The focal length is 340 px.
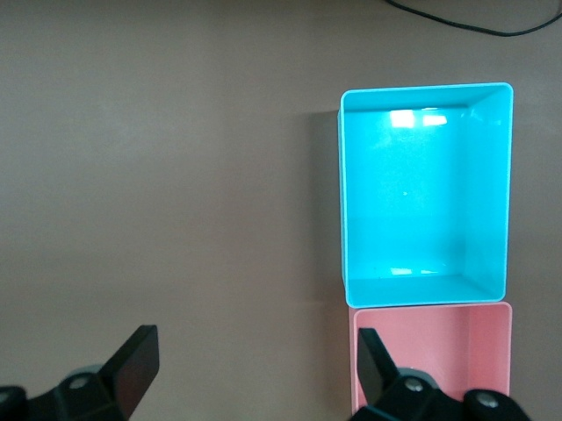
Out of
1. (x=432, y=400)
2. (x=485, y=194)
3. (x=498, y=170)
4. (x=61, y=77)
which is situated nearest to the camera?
(x=432, y=400)

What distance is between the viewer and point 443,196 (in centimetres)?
58.6

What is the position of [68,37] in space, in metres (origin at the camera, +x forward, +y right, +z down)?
(0.567, -0.362, -0.295)

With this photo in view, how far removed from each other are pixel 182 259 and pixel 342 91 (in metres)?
0.40

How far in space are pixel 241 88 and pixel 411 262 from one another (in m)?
0.42

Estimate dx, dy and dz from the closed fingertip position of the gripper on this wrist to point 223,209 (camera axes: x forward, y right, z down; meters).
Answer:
(0.432, -0.094, -0.064)

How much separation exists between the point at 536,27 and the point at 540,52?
3.9 centimetres

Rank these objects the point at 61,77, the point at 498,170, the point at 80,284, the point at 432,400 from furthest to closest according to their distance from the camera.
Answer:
1. the point at 80,284
2. the point at 61,77
3. the point at 498,170
4. the point at 432,400

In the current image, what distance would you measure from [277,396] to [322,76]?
0.58 meters

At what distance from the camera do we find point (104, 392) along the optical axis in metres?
0.11

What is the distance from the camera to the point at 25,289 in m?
0.62

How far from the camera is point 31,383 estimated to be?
641mm

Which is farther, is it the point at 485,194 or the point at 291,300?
the point at 291,300

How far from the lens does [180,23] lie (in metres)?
0.56

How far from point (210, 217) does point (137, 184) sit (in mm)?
140

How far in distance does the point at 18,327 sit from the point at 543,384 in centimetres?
97.8

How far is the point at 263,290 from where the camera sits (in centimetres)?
61.2

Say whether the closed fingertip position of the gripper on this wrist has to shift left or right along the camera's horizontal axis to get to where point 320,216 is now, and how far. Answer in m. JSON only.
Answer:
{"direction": "right", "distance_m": 0.077}

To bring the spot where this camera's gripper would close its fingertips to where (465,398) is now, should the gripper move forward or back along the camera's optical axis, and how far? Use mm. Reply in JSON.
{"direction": "back", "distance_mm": 66}

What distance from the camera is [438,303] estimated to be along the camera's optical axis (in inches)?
20.07

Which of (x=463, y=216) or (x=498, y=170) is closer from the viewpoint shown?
(x=498, y=170)

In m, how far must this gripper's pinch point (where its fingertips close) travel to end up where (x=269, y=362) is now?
0.51

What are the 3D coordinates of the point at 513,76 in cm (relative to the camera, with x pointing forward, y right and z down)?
(55.9, 38.2, -22.5)

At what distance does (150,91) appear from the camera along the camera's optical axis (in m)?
0.57

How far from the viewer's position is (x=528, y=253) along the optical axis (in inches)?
23.37

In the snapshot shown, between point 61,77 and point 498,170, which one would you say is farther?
point 61,77

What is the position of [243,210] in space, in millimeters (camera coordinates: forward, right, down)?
(596, -69, -2)
